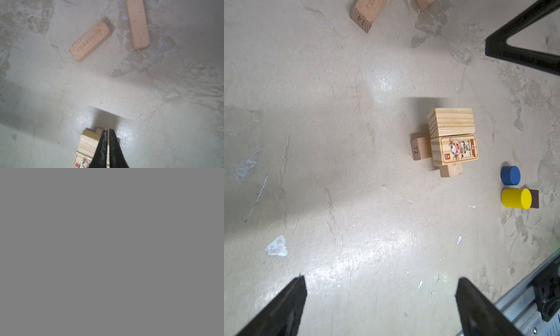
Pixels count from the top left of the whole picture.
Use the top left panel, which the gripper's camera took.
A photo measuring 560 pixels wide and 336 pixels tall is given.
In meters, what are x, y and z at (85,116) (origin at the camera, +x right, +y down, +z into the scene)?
(-0.053, 0.060, 0.189)

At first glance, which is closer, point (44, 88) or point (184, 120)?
point (184, 120)

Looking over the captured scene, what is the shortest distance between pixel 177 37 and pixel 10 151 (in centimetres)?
42.1

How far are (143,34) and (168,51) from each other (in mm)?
51

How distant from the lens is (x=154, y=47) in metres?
0.162

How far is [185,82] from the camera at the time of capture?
163mm

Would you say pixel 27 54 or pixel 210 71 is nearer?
pixel 210 71

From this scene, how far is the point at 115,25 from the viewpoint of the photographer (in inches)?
6.47

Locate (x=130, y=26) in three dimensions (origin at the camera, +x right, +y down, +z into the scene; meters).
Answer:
(0.029, -0.086, 0.151)

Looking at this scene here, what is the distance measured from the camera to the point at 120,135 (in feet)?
0.610

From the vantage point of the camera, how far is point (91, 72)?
17.8 cm

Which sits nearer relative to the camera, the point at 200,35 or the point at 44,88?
the point at 200,35

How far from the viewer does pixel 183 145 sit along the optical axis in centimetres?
17.5

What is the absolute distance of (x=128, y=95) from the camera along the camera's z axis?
0.576ft

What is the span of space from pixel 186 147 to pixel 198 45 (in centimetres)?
16.5

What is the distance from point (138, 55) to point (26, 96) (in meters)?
0.247

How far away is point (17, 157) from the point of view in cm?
22.0
